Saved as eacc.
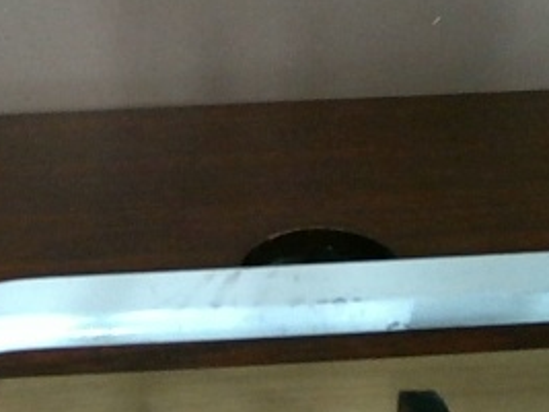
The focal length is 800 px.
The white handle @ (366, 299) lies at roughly 14 centimeters from the camera.
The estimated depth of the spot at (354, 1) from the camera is 28 centimeters.
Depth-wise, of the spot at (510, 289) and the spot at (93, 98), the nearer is the spot at (510, 289).
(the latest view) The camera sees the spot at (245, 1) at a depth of 27 centimeters.
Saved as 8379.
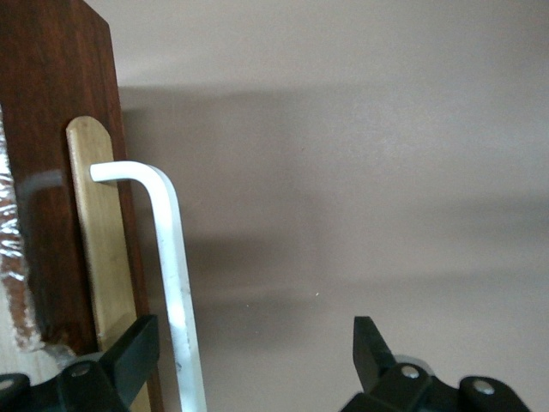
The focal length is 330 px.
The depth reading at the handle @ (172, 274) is 13 centimeters.
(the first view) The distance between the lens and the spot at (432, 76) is 30 centimeters.
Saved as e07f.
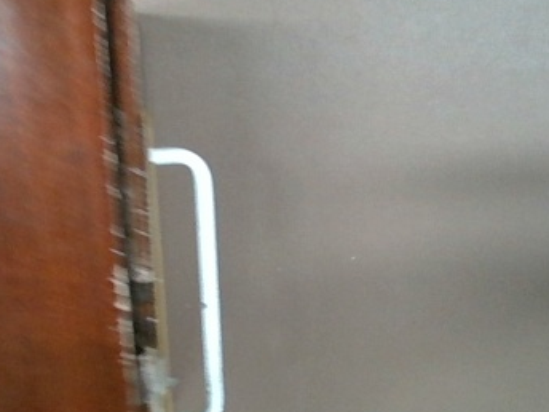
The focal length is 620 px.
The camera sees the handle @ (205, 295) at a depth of 50 centimeters.
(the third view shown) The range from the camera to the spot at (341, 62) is 49 centimeters.
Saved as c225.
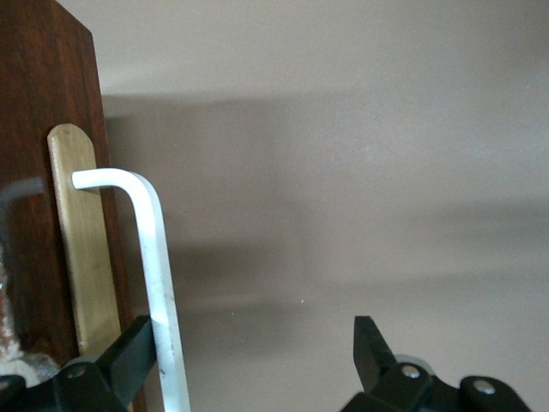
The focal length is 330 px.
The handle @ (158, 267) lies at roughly 14 centimeters from the camera.
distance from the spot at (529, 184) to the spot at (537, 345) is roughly 14 centimeters
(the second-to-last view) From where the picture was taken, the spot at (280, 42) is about 48 centimeters away.
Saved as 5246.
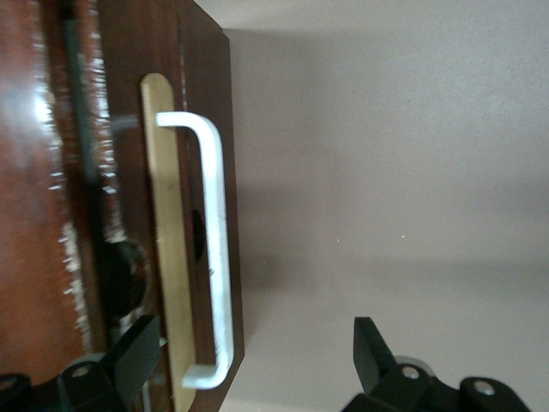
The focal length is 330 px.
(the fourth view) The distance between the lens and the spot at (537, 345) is 28 centimeters.
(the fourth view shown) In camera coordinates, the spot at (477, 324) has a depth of 28 centimeters.
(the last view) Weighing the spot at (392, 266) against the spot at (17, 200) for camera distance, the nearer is the spot at (17, 200).
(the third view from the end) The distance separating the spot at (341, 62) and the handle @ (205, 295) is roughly 21 centimeters.
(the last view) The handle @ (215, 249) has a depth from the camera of 19 centimeters.
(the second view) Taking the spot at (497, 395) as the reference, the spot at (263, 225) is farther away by 19 centimeters.
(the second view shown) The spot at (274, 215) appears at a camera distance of 29 centimeters.
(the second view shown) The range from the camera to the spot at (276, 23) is 28 centimeters.
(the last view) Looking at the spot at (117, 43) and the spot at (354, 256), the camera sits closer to the spot at (117, 43).
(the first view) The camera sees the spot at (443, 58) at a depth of 29 centimeters.
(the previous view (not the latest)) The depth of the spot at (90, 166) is 16 centimeters.
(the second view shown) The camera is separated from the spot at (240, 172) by 29 centimeters.
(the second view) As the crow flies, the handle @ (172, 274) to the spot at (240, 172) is 17 centimeters.
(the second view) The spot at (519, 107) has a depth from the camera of 26 centimeters.
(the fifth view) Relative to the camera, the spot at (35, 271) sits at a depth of 14 centimeters.
